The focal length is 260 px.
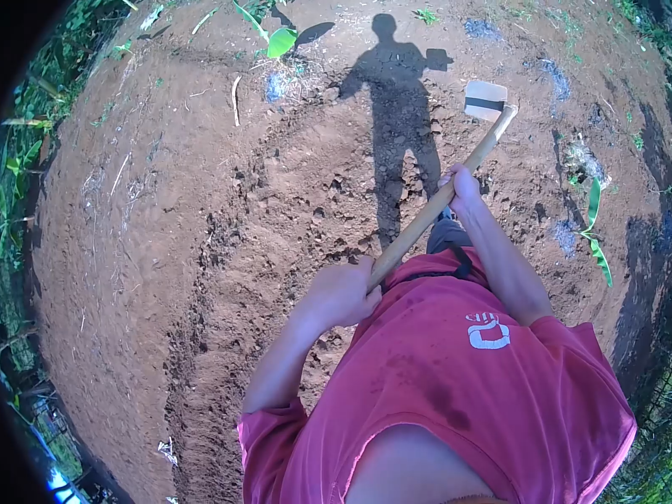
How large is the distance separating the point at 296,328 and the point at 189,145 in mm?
1650

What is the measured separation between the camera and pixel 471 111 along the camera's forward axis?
2.615 feet

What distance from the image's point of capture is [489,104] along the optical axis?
72.3 centimetres

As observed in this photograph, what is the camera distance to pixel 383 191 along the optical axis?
134.8 cm

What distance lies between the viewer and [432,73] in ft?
4.280

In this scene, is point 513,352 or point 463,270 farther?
point 463,270

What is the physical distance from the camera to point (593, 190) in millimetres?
863

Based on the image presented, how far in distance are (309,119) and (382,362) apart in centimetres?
137.1

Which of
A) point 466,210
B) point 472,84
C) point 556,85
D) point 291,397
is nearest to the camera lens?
point 291,397

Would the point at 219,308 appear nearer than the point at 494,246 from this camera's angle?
No

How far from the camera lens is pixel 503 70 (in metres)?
1.134

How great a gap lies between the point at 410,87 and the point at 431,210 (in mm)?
1326

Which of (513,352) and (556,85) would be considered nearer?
(513,352)

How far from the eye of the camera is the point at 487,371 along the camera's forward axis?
178 mm

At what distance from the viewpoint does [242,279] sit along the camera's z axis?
1451 mm

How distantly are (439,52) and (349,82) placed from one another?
675 millimetres

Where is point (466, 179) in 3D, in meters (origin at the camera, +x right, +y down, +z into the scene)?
(0.253, -0.147, 0.451)

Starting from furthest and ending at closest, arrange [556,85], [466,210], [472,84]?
[556,85] → [472,84] → [466,210]

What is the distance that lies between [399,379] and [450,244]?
490 mm

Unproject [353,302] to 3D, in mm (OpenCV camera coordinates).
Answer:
(23, 67, 343)

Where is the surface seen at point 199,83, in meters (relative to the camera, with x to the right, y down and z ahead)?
(-1.011, -1.161, 1.334)

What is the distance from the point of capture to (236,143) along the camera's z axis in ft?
4.949

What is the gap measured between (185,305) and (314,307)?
5.706ft
